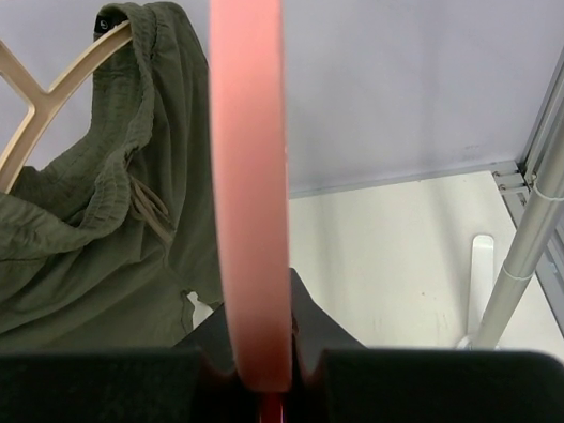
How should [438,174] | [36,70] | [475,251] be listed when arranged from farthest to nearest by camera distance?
[438,174] > [475,251] > [36,70]

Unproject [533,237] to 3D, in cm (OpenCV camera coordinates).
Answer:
(17.7, 1.8, 29.4)

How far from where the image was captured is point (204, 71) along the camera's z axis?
1.583ft

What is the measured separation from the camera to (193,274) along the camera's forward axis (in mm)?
520

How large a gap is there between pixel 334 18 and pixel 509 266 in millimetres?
356

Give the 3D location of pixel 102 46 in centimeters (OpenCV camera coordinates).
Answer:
(-15.6, -14.3, 36.3)

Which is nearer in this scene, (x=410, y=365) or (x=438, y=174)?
(x=410, y=365)

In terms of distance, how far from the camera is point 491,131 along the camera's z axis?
2.250 ft

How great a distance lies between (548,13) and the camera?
52.8cm

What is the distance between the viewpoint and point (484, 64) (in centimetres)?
58.4

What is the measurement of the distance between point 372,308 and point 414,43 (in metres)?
0.371

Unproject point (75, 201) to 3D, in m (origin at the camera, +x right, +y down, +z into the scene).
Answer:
(-0.195, -0.009, 0.390)

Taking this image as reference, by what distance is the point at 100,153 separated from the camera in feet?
1.382

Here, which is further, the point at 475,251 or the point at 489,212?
the point at 489,212

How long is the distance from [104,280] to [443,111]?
0.538 metres

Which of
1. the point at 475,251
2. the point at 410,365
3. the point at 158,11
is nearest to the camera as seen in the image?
the point at 410,365

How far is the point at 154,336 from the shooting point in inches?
18.59

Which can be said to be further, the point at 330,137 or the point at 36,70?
the point at 330,137

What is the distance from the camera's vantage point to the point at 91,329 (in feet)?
1.226

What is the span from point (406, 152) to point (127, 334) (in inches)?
20.60

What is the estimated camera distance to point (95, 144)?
1.402 ft

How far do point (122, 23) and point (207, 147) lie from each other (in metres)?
0.162

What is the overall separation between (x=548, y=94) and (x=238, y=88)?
2.368 ft
